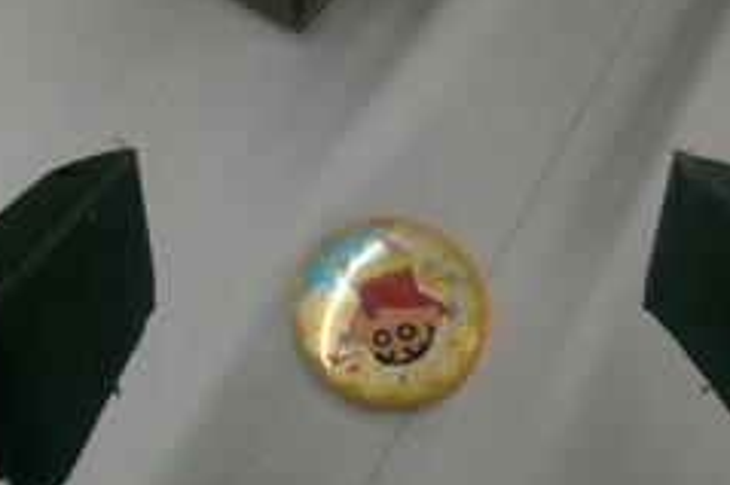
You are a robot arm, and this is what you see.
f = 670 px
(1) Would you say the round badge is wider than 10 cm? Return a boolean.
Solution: false
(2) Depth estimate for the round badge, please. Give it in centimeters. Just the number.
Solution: 14.7
